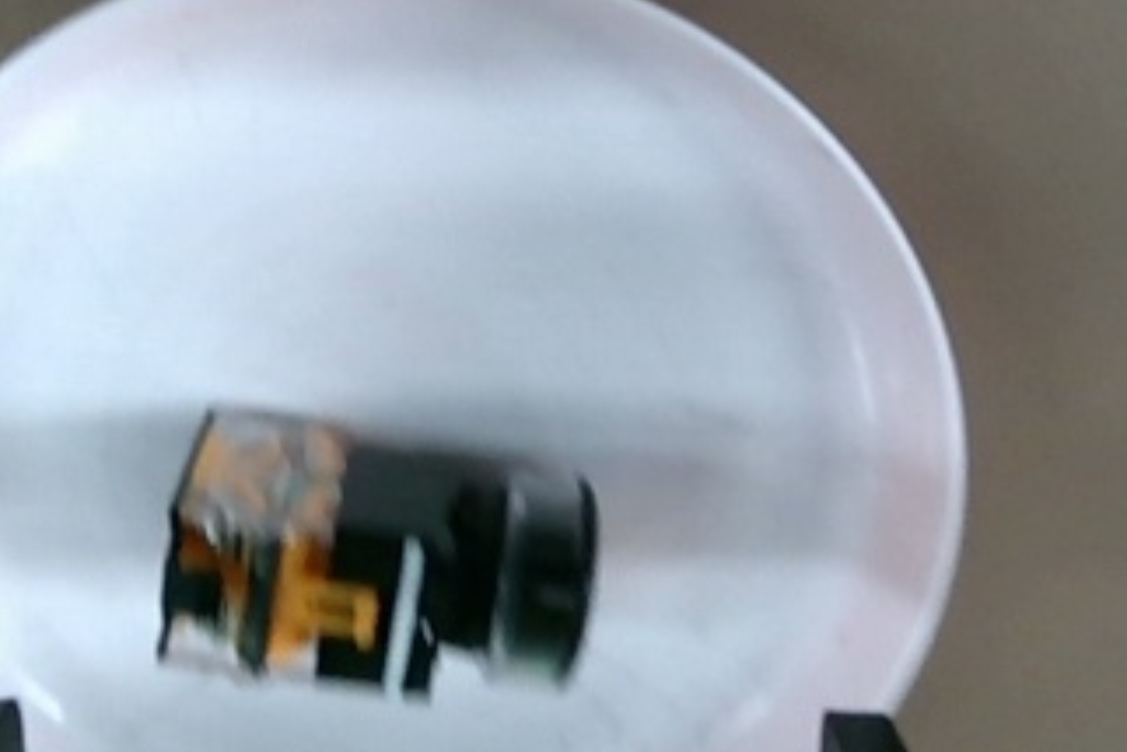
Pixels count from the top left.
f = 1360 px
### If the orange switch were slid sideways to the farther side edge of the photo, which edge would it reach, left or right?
right

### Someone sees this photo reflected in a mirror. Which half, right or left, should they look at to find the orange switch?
right

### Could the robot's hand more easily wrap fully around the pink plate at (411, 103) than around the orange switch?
no

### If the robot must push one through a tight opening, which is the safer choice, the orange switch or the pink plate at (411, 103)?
the orange switch

